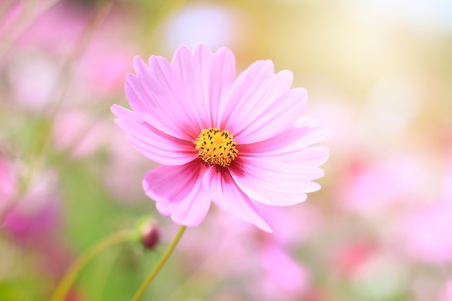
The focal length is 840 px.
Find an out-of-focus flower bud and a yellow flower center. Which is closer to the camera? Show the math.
Out-of-focus flower bud: pixel (149, 234), depth ≈ 31.2 cm
Yellow flower center: pixel (216, 146), depth ≈ 27.9 cm
Comparison: 27.9 < 31.2
Closer to the camera: yellow flower center
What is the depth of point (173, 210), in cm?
24.1
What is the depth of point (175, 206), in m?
0.243
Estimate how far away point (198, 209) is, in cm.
24.2
